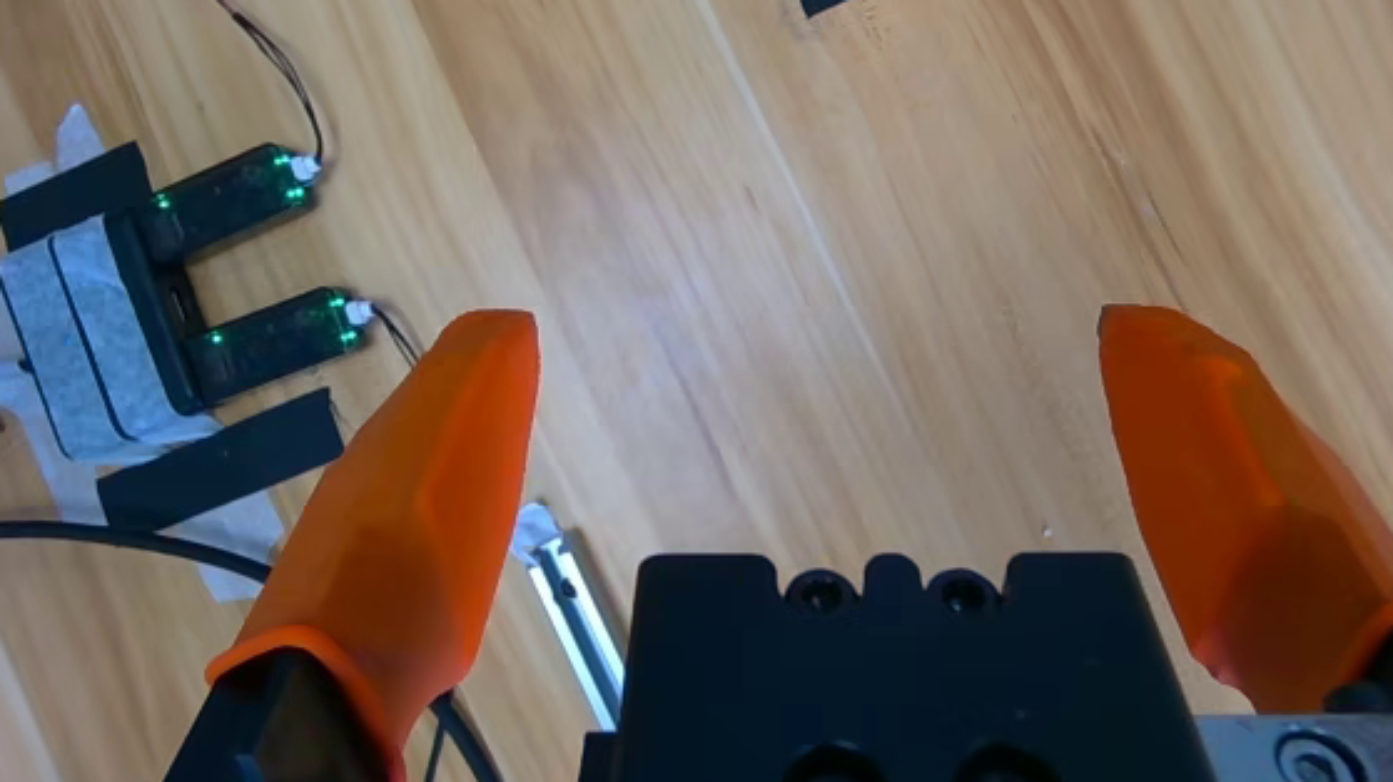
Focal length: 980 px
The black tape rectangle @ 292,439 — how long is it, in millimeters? 88 millimeters
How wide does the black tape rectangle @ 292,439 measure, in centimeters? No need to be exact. 2 centimeters
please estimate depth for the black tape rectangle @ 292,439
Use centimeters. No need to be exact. 33 centimeters
